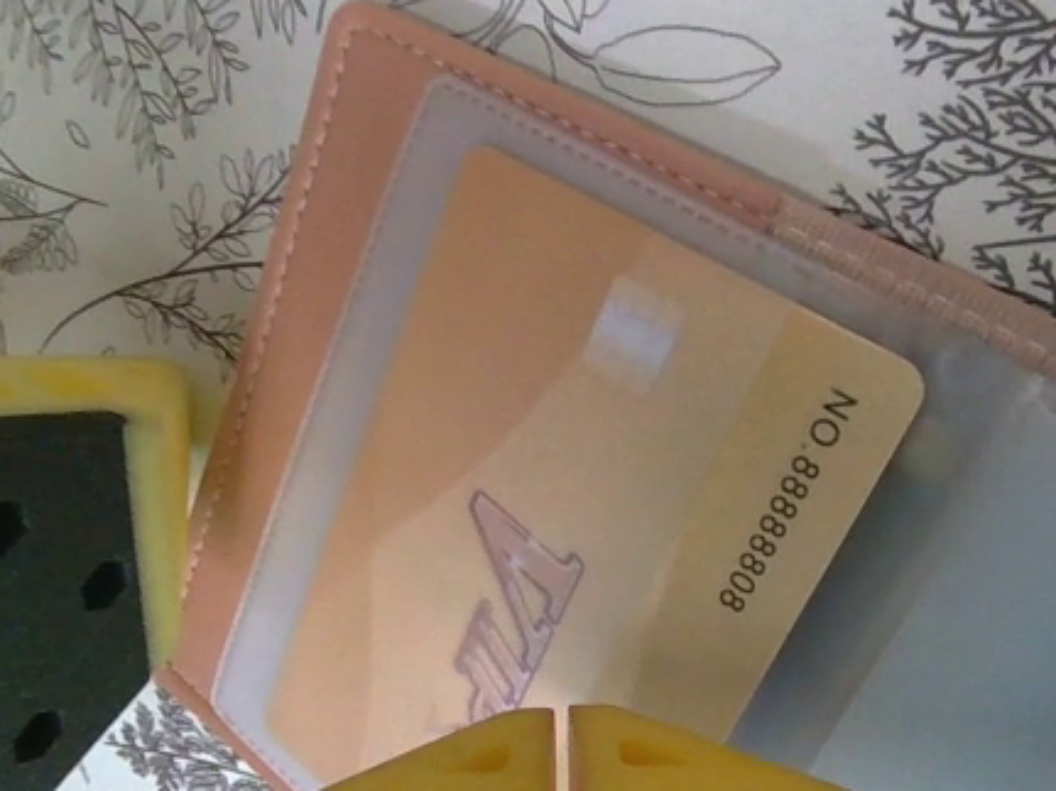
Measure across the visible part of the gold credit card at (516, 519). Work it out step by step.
True size ≈ 5.6 cm
Opposite edges: (363, 443), (775, 649)
Apparent size = √((775 − 363)² + (649 − 443)²) = 461 px
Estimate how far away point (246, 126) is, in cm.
12.9
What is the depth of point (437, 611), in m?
0.121
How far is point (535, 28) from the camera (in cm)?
10.8
